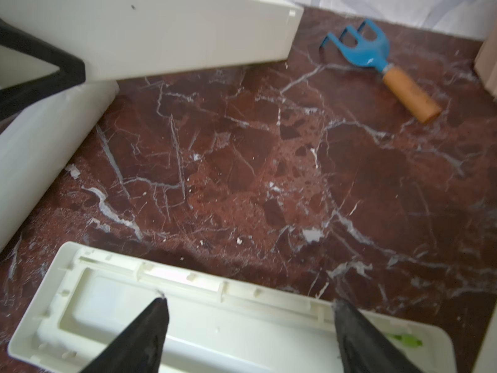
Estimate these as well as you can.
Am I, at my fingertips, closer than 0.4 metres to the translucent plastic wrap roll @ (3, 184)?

yep

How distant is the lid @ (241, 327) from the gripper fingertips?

11.9 centimetres

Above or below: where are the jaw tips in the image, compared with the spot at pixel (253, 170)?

below

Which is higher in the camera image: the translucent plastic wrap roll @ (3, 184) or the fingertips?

the translucent plastic wrap roll @ (3, 184)

